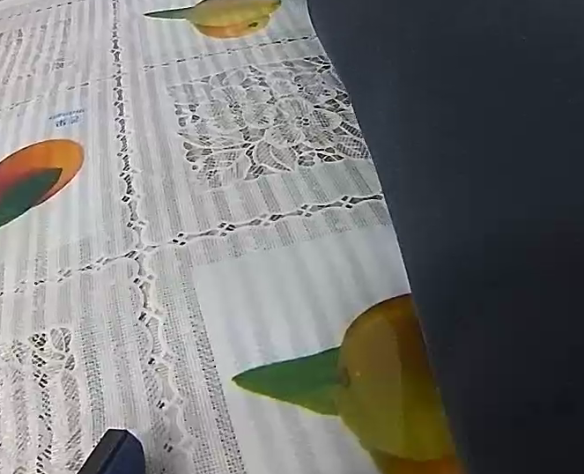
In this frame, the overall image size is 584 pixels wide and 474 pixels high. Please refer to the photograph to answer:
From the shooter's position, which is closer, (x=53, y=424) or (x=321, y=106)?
(x=53, y=424)

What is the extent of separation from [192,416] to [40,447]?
40mm

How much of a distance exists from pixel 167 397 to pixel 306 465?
0.038 m

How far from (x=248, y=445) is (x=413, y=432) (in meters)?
0.038

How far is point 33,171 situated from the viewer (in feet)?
0.629

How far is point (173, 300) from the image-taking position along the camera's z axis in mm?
148

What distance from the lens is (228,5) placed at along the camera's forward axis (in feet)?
0.942

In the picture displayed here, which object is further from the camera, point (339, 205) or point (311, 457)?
point (339, 205)

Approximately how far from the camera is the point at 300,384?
12.9cm

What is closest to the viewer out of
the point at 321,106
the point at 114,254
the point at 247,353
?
the point at 247,353

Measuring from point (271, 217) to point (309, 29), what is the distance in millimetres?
137

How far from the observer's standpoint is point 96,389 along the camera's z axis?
12.9cm

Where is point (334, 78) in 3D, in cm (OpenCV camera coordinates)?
(1.8, -6.9, 22.8)

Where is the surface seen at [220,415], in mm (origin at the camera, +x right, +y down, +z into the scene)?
(-17, 42, 123)

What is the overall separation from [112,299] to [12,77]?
0.167m

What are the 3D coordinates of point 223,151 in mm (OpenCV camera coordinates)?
(-25, -31, 194)

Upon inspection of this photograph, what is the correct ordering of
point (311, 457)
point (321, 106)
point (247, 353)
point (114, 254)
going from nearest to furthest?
1. point (311, 457)
2. point (247, 353)
3. point (114, 254)
4. point (321, 106)

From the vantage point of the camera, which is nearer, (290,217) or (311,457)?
(311,457)

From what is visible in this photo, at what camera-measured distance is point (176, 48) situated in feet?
0.828

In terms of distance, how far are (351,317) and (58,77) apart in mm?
190

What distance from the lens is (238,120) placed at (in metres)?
0.206

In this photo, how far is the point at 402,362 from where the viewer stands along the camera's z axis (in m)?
0.132

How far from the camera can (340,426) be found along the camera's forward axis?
4.72 inches
